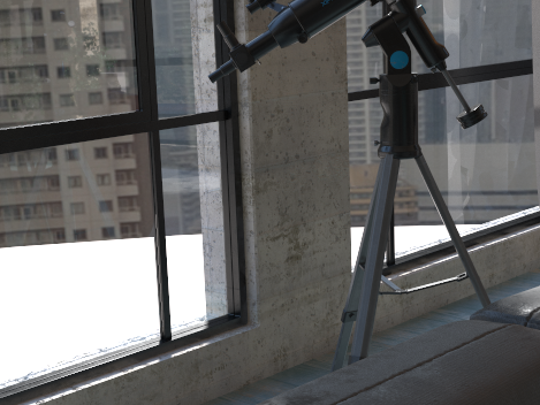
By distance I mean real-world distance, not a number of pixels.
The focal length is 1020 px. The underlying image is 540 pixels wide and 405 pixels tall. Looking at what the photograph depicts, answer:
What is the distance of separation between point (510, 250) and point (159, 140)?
74.8 inches

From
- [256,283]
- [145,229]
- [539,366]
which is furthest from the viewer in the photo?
[256,283]

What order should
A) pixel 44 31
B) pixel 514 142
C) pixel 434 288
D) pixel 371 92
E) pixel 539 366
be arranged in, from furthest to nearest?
pixel 514 142 → pixel 434 288 → pixel 371 92 → pixel 44 31 → pixel 539 366

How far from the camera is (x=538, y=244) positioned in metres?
4.35

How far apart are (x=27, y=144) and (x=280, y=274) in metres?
0.98

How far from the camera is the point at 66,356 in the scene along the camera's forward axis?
104 inches

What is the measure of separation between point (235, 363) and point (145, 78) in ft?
2.91

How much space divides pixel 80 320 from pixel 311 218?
89cm

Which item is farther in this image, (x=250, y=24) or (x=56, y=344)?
(x=250, y=24)

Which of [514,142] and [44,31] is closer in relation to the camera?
[44,31]

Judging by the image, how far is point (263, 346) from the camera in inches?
122

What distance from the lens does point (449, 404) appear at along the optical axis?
3.47 ft

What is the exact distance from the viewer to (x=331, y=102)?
10.7ft

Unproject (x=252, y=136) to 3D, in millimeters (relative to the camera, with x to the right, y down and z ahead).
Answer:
(-52, -192, 2991)

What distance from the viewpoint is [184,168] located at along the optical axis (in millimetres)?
2896

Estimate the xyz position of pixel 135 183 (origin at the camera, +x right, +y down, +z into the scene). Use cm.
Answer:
(-37, -5, 276)

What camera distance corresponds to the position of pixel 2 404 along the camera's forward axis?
246 centimetres

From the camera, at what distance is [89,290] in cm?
267

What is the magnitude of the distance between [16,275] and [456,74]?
2024mm

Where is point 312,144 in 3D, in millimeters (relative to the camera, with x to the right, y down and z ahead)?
(129, -179, 3199)

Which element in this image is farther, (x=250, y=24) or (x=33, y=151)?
(x=250, y=24)

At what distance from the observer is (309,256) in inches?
127

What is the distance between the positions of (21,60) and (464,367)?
1627 mm
